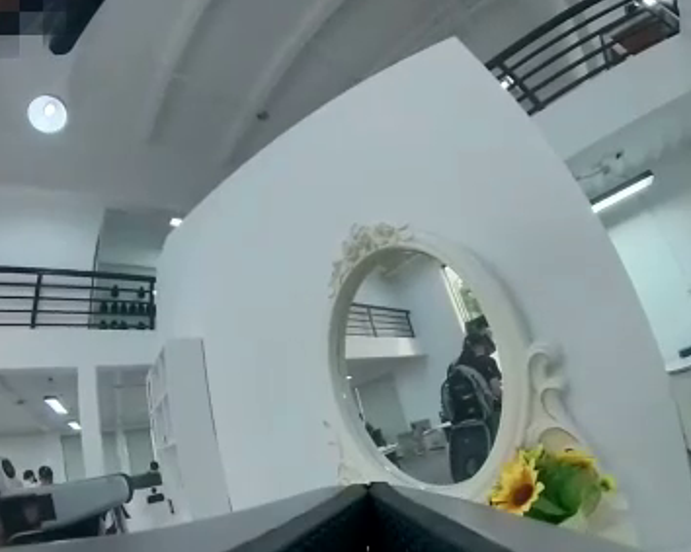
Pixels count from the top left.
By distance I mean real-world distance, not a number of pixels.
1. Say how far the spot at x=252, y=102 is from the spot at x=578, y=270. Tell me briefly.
Somewhere around 197.0 inches.
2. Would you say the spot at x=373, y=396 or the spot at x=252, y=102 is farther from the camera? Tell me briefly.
Probably the spot at x=252, y=102.
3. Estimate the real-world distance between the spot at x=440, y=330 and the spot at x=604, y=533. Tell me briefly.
Best guess: 19.3 inches.
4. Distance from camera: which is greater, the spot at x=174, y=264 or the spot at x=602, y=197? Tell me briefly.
The spot at x=174, y=264 is more distant.
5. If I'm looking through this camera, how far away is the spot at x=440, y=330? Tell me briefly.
24.0 inches or so.
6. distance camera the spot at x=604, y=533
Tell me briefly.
It's about 9.5 inches away.
